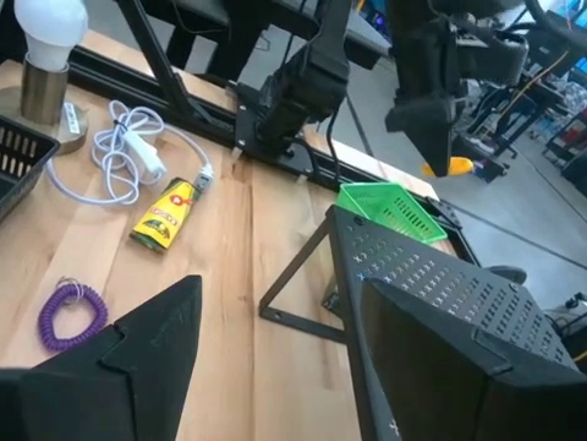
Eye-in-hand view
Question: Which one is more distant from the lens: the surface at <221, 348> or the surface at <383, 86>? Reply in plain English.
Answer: Between the surface at <221, 348> and the surface at <383, 86>, the object deeper in the scene is the surface at <383, 86>.

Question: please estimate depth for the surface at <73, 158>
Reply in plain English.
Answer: Relative to the camera, the surface at <73, 158> sits at a depth of 0.400 m.

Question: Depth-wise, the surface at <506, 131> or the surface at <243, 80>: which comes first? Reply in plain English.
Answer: Checking the surface at <506, 131> against the surface at <243, 80>, the one with less depth is the surface at <243, 80>.

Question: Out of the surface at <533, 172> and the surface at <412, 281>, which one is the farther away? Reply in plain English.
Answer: Comparing the surface at <533, 172> with the surface at <412, 281>, the object at greater depth is the surface at <533, 172>.

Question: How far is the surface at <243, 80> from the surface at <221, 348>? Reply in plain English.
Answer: The surface at <243, 80> and the surface at <221, 348> sit about 0.819 m from each other.

